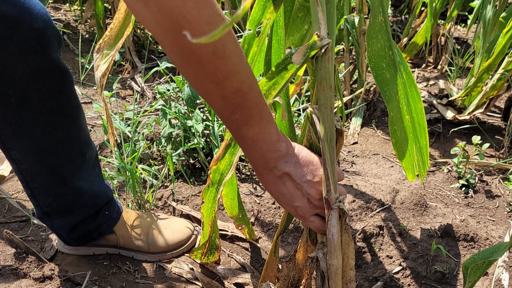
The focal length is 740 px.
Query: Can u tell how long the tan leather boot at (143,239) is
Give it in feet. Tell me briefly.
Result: 0.9 feet end to end.
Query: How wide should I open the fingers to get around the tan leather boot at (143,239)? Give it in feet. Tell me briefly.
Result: Roughly 0.3 feet.
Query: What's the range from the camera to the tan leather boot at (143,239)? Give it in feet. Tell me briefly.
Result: Around 4.9 feet.
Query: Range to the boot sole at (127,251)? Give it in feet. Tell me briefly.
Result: Close to 4.9 feet.
